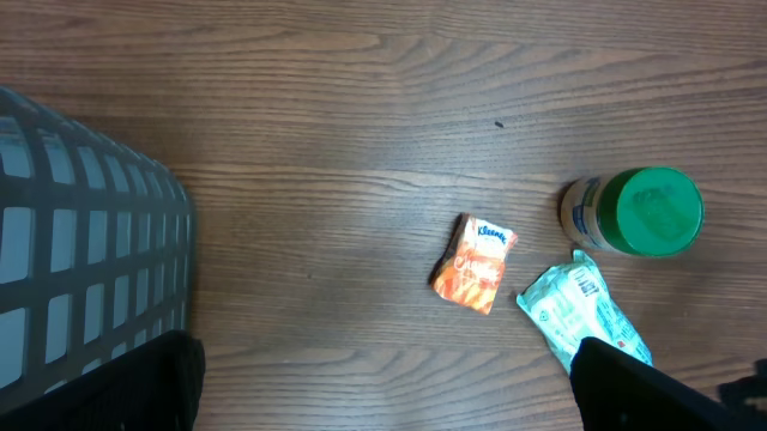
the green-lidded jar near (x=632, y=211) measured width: 6.2 cm
